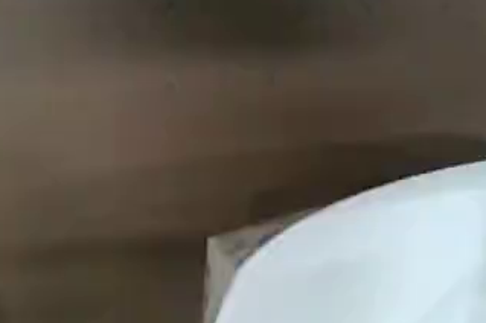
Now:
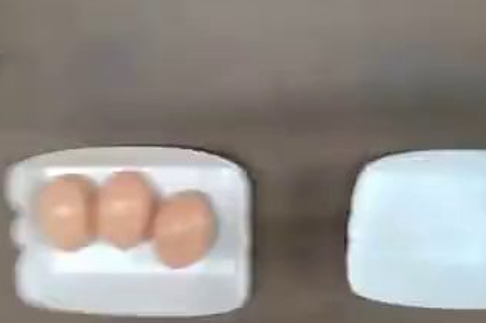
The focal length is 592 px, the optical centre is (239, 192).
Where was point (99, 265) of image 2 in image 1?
out of view
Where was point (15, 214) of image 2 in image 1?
out of view
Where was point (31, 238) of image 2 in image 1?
out of view
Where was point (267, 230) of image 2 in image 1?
[2, 315]
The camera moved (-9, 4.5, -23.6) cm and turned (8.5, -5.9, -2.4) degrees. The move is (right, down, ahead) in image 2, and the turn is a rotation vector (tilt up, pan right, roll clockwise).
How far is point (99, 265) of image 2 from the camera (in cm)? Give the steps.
Match in image 1: out of view, so can't triangulate
Depth by eye ≈ 45.1 cm
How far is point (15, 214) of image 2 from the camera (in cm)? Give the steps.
Match in image 1: out of view, so can't triangulate
Depth by eye ≈ 46.0 cm
